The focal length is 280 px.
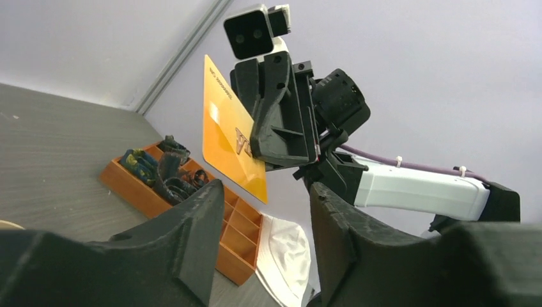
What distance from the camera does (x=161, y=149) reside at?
2.224 feet

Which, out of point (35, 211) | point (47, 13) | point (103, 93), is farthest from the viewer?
point (103, 93)

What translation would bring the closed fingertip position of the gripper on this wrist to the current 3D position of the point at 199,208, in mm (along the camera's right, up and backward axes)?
(-24, -2, 48)

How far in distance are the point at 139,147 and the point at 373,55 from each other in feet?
2.158

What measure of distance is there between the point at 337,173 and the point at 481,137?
546mm

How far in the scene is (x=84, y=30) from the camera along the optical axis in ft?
1.981

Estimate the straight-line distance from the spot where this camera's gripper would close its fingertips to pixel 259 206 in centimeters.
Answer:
67.5

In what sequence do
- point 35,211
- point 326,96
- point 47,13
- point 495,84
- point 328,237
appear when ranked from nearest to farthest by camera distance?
1. point 328,237
2. point 326,96
3. point 35,211
4. point 47,13
5. point 495,84

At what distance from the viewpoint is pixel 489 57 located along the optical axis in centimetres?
65.0

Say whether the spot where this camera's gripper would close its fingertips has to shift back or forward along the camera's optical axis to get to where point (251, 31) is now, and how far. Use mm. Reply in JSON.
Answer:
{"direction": "forward", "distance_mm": 113}

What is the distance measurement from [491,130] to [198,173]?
2.300 ft

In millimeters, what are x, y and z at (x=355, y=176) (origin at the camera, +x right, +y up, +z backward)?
(102, -25, -332)

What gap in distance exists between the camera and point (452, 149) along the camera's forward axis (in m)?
0.671

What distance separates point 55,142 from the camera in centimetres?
50.6

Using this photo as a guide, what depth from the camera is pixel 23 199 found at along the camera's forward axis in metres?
0.376

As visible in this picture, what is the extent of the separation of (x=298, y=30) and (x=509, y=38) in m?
0.507

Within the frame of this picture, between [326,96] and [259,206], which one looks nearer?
[326,96]

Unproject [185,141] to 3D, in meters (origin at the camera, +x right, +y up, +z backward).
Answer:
(-0.268, 0.043, -0.868)

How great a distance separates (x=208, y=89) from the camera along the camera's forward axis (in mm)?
120

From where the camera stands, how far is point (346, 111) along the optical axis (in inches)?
12.52

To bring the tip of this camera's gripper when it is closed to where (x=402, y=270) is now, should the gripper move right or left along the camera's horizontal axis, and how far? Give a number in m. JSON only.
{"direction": "right", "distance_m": 0.026}

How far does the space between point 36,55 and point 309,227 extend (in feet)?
2.470

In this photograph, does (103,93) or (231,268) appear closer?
(231,268)

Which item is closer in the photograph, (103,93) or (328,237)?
(328,237)

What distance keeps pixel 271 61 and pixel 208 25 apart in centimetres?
70.4

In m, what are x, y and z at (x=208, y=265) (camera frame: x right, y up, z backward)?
(-0.024, -0.041, -0.103)

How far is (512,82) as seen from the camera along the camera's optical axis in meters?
0.638
